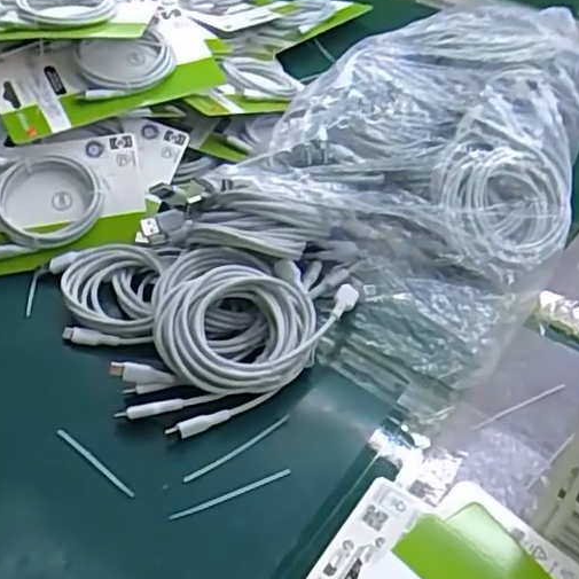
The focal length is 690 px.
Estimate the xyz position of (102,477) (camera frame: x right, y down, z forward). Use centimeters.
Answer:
(-10.8, 10.8, 40.2)

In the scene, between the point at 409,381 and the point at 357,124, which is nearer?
the point at 409,381

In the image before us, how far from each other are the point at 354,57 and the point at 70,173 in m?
0.239

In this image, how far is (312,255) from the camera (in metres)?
0.510

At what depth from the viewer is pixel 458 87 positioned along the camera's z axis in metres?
0.503

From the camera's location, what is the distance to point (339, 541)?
369 mm

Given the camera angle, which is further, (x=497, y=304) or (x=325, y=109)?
(x=325, y=109)

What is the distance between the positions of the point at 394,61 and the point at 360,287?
0.605 ft

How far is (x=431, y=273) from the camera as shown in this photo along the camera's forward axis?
17.50 inches

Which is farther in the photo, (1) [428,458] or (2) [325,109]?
(2) [325,109]

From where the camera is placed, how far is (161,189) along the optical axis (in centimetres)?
46.8

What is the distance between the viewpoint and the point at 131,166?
551 mm

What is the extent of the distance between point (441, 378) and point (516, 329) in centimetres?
6.5

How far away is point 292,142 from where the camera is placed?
51.5 cm

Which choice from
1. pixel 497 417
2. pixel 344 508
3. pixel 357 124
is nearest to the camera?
pixel 344 508

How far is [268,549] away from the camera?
36.8 centimetres

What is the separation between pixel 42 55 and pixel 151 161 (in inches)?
4.82

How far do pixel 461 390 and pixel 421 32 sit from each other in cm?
30.0

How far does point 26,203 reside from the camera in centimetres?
53.2

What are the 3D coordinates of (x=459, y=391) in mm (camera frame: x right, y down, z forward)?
(108, 65, 441)

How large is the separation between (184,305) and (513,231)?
9.30 inches

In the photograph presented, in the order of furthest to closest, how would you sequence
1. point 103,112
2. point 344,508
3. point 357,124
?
point 103,112
point 357,124
point 344,508

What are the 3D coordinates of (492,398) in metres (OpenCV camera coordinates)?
(0.127, 0.068, 0.434)
